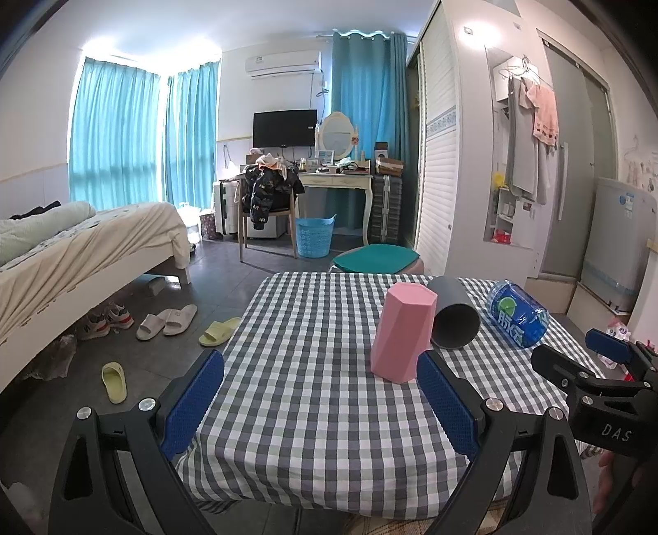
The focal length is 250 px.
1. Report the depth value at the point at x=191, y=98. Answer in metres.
2.45 meters from the camera.
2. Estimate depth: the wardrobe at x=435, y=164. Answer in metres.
1.47 meters from the camera.
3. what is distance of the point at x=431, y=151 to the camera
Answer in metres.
Close to 1.55 meters.
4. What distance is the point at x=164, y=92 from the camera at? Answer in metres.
It's roughly 2.32 meters from the lens.
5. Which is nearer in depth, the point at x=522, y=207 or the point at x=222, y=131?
The nearer one is the point at x=522, y=207.
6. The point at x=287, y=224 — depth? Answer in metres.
Depth: 2.75 meters.
